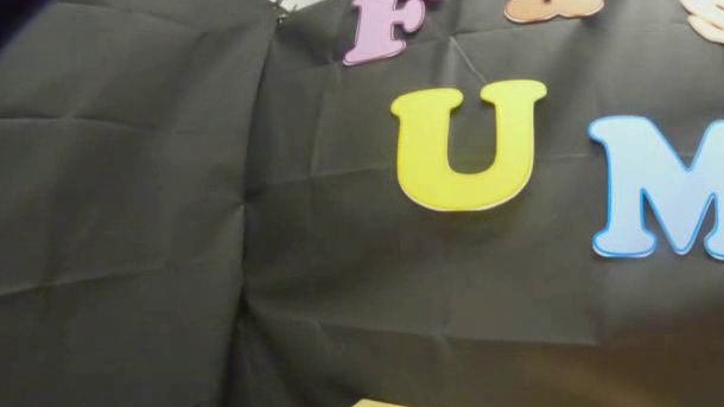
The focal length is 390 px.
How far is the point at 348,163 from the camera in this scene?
3.118 feet

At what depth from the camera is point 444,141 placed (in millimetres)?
821

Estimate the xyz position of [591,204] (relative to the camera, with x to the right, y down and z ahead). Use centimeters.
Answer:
(42.2, -1.7, 62.1)

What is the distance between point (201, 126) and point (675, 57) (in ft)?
3.92

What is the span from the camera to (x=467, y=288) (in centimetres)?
73.0

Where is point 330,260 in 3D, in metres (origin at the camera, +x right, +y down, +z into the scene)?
(-0.079, 0.155, 0.932)

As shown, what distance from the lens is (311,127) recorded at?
104.6 cm

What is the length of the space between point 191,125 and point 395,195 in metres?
0.65

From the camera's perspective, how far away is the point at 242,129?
118.4 centimetres

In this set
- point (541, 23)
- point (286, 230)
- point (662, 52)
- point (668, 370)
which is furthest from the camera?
point (286, 230)

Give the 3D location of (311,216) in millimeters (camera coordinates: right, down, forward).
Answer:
(-131, 34, 987)

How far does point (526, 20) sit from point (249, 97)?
857 millimetres

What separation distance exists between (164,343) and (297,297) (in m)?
0.39

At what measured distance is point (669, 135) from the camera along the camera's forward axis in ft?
1.82

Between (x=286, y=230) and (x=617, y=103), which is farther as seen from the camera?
(x=286, y=230)

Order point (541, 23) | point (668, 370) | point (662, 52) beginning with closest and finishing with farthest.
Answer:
point (668, 370) < point (662, 52) < point (541, 23)

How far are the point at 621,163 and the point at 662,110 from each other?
0.17 metres

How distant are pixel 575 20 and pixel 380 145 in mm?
576

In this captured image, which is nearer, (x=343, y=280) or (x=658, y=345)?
(x=658, y=345)

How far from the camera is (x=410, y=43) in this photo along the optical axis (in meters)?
0.93

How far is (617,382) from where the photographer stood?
0.52 meters

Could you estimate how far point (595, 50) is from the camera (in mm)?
664

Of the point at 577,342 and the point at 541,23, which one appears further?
the point at 541,23
